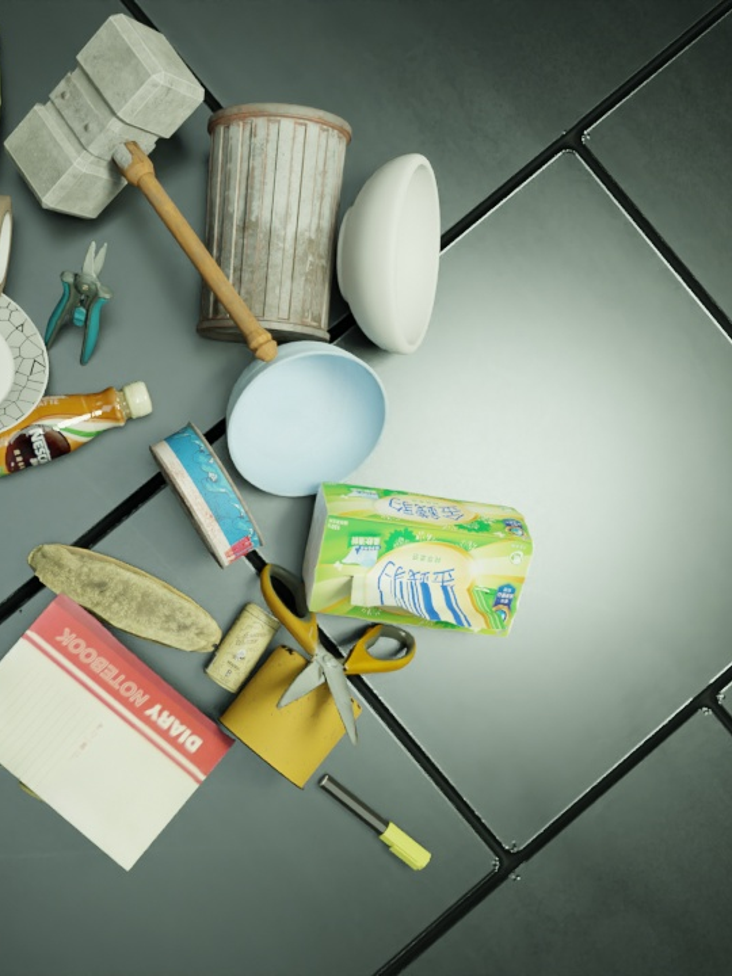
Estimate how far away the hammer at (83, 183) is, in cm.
107.4
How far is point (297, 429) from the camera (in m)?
1.10
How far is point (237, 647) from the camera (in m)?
1.15
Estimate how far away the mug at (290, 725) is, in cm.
114.2
